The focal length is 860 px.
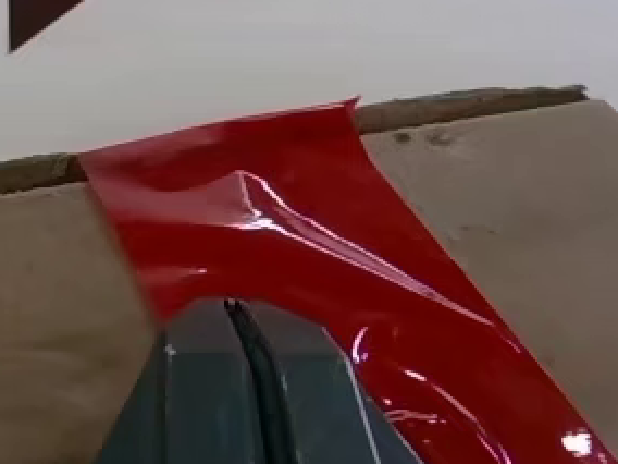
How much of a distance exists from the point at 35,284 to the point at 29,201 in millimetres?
17

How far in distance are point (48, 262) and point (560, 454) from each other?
7.4 cm

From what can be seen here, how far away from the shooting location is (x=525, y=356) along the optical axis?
0.421 ft

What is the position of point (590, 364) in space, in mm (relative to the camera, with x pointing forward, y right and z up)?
(131, 40, -20)

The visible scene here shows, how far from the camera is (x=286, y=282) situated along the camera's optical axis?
126mm

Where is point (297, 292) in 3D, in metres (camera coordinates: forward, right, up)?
(0.125, -0.002, -0.009)

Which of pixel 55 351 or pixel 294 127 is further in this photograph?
pixel 294 127

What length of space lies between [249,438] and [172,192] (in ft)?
0.24

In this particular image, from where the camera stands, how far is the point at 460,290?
5.29 inches

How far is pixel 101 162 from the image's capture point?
0.442 ft

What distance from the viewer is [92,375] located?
10.3cm

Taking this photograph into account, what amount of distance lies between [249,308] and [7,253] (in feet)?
0.16

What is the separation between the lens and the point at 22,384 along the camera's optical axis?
0.330 ft

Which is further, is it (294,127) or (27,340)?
(294,127)

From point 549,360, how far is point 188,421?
0.08 m

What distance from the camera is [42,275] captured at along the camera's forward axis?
4.54 inches

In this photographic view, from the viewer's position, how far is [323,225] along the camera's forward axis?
0.14 meters

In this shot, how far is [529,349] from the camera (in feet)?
0.42

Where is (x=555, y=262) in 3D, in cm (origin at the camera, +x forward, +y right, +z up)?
(14.7, 4.0, -0.5)
